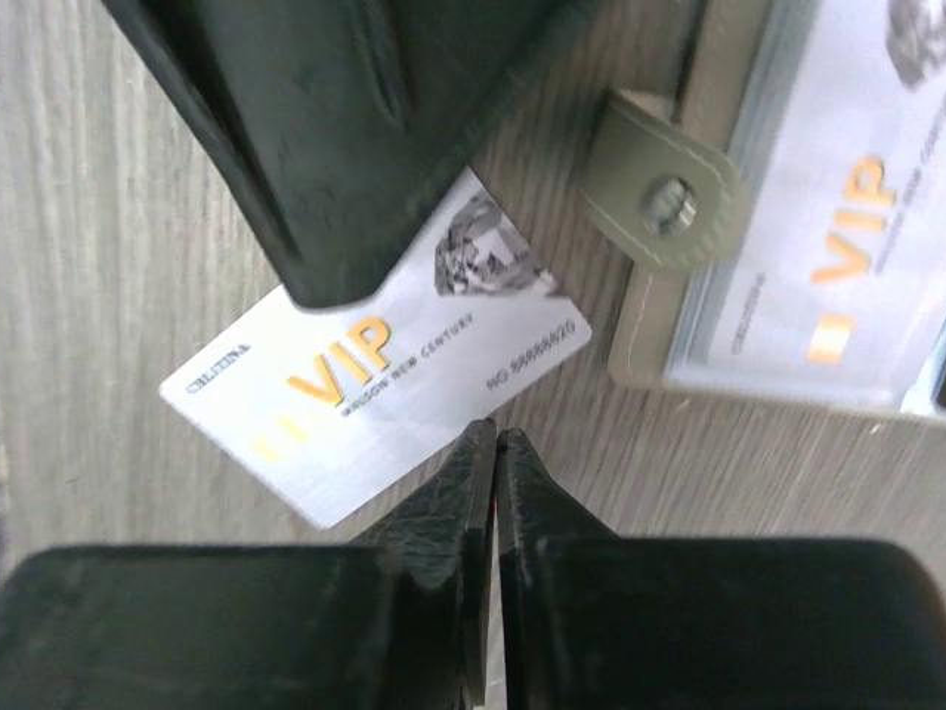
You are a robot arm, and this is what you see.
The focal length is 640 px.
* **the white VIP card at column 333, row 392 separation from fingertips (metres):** 0.039
